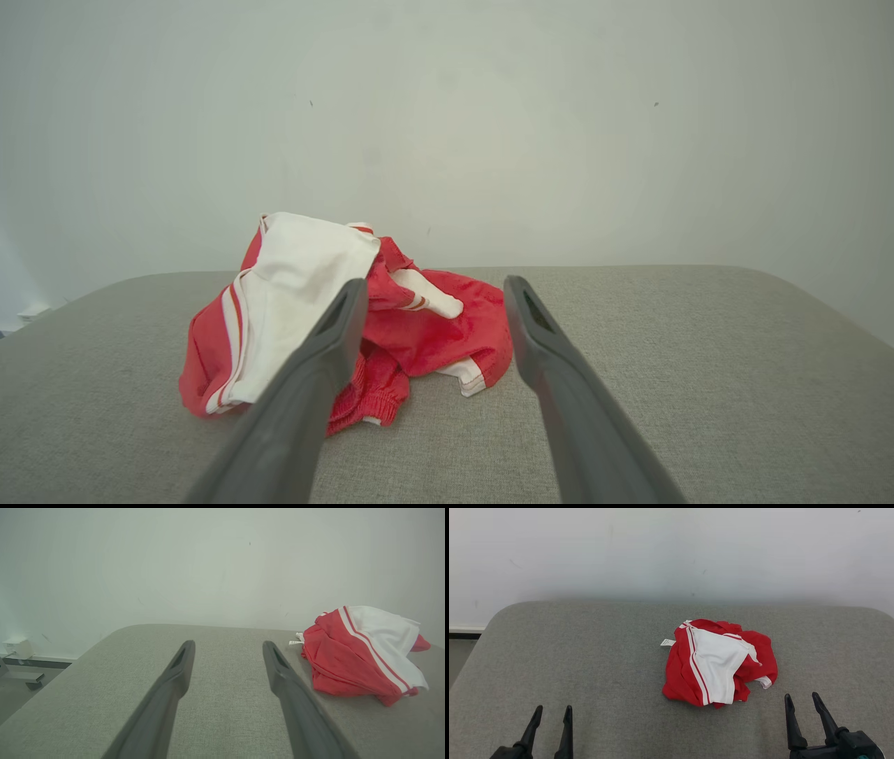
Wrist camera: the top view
Which lies at the greater depth: pixel (531, 211) or pixel (406, 391)?

pixel (531, 211)

Camera distance of the garment near (304, 277)?

9.0 in

Looking at this photo, is pixel (572, 474) farther from the camera than pixel (356, 57)? Answer yes or no.

no

How far is pixel (321, 396) from where the picture was taken?

2.9 in

Check if pixel (327, 284) is closer to camera than pixel (517, 335). Answer yes or no.

no

In three-dimensional space, how far apart are the garment near (304, 277) and pixel (406, 391)?

4.3 in

